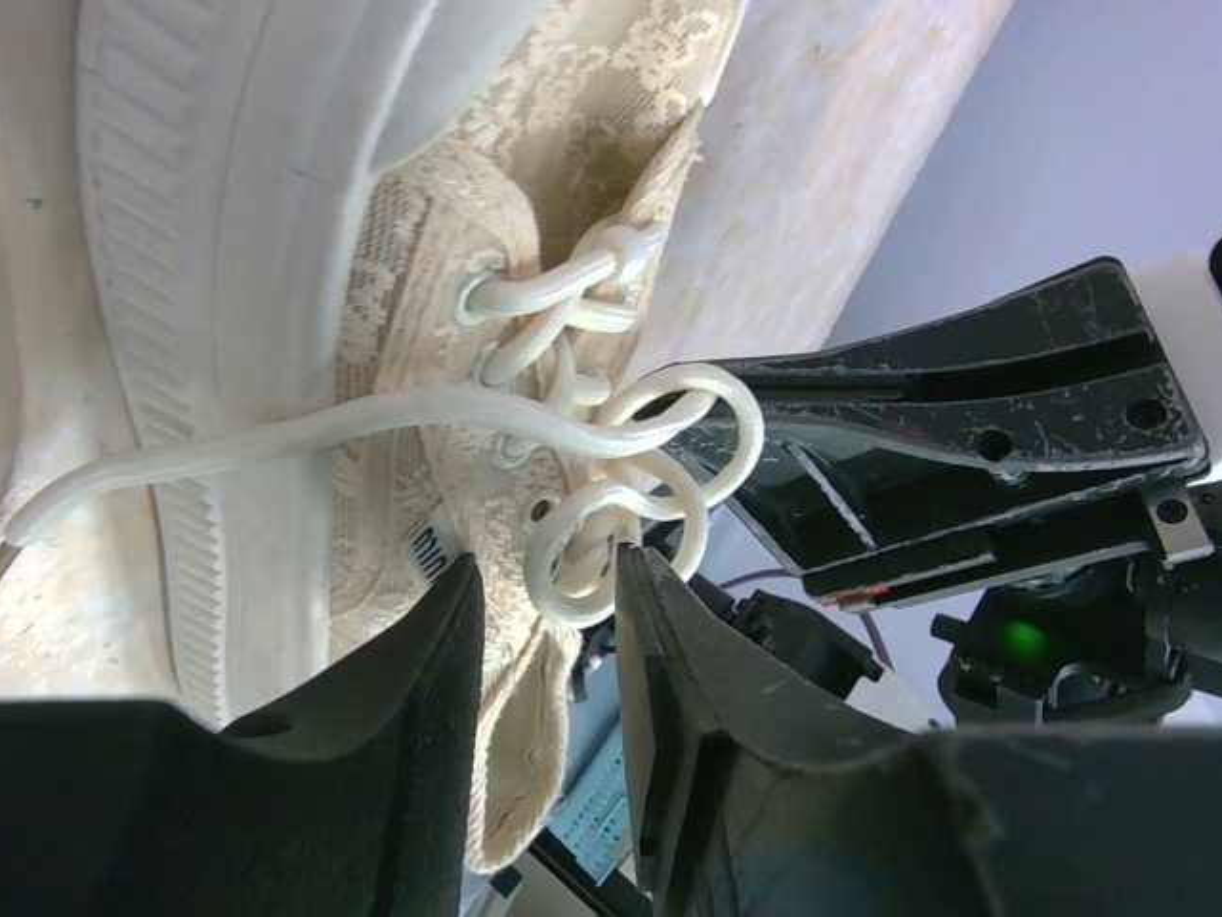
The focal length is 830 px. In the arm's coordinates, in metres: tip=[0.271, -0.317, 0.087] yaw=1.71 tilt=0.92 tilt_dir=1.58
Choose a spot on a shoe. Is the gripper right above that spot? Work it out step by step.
Shoe: pixel (497, 459)
Where the gripper would land: (530, 545)
Gap right in the image ≈ 0.002 m
Gap up in the image ≈ 0.018 m
Image right, in the arm's axes = (cos(yaw), sin(yaw)) = (cos(1.71), sin(1.71)) = (-0.139, 0.990)
Image up, in the arm's axes = (-sin(yaw), cos(yaw)) = (-0.990, -0.139)
Move = gap right · image right + gap up · image up = 0.002 · (-0.139, 0.990) + 0.018 · (-0.990, -0.139) = (-0.018, -0.001) m
New position = tip + move = (0.271, -0.317) + (-0.018, -0.001) = (0.253, -0.318) m
Length of the move = √((-0.018)² + (-0.001)²) = 0.018 m
Lined up (within 0.02 m)? 0.018 < 0.02, so yes
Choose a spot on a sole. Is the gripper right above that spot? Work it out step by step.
Sole: pixel (245, 123)
Where the gripper would land: (530, 545)
Gap right in the image ≈ -0.010 m
Gap up in the image ≈ 0.079 m
Image right, in the arm's axes = (cos(yaw), sin(yaw)) = (cos(1.71), sin(1.71)) = (-0.139, 0.990)
Image up, in the arm's axes = (-sin(yaw), cos(yaw)) = (-0.990, -0.139)
Move = gap right · image right + gap up · image up = -0.010 · (-0.139, 0.990) + 0.079 · (-0.990, -0.139) = (-0.077, -0.021) m
New position = tip + move = (0.271, -0.317) + (-0.077, -0.021) = (0.194, -0.338) m
Length of the move = √((-0.077)² + (-0.021)²) = 0.080 m
Lined up (within 0.02 m)? 0.080 ≥ 0.02, so no
